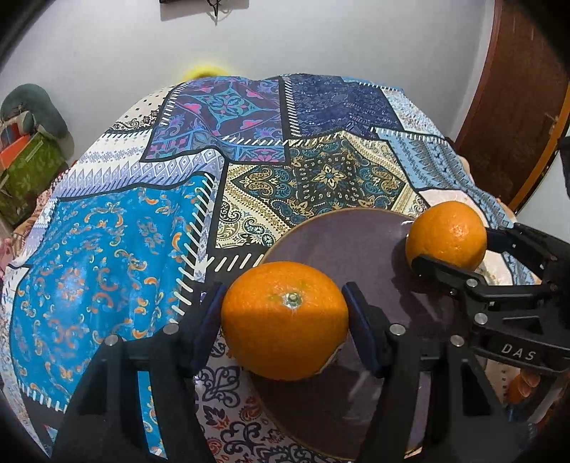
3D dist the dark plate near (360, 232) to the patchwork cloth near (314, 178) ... 3.5 inches
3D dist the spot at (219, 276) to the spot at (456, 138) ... 89.0 inches
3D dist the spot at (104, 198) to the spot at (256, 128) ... 8.9 inches
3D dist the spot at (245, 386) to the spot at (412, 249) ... 5.4 inches
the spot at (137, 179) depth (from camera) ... 7.9 inches
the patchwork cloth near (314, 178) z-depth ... 9.2 inches
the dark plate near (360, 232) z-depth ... 6.7 inches
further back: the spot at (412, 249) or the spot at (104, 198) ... the spot at (104, 198)
